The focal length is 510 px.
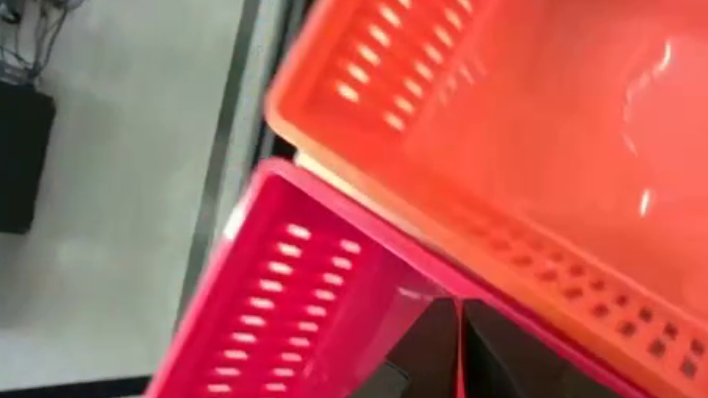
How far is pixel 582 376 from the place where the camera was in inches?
2.55

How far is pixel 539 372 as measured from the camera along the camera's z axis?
67 millimetres

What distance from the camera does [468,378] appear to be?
89 millimetres

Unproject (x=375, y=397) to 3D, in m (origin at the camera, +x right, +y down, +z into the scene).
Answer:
(0.003, 0.025, 0.062)

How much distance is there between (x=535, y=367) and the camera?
68 millimetres

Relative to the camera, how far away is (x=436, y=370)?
0.068m

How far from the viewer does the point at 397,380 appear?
6.5cm

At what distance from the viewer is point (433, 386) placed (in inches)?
2.50

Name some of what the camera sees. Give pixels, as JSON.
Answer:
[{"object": "orange basket", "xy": [643, 131]}]

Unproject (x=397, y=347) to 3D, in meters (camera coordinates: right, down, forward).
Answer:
(0.007, 0.023, 0.077)

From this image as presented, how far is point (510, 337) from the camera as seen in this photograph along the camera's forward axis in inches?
3.13
